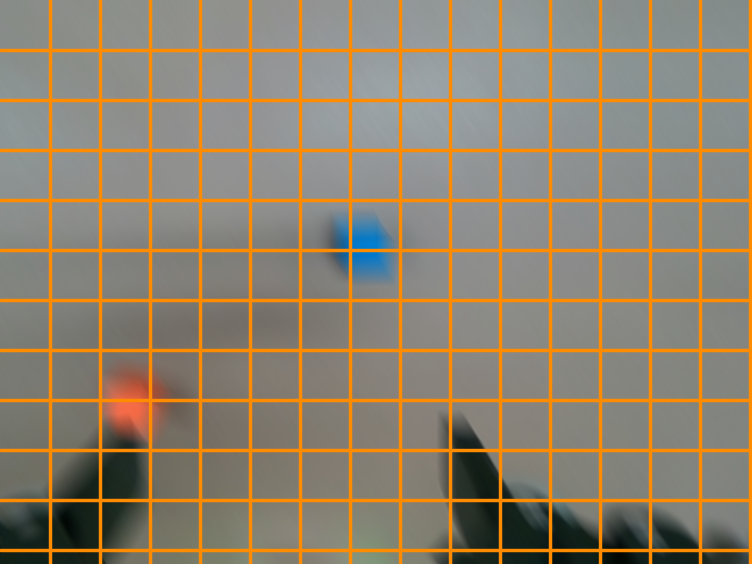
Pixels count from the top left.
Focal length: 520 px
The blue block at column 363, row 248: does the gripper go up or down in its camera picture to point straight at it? Up
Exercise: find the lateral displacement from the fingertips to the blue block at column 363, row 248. Right 0.053 meters
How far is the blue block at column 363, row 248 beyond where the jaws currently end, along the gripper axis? About 0.407 meters
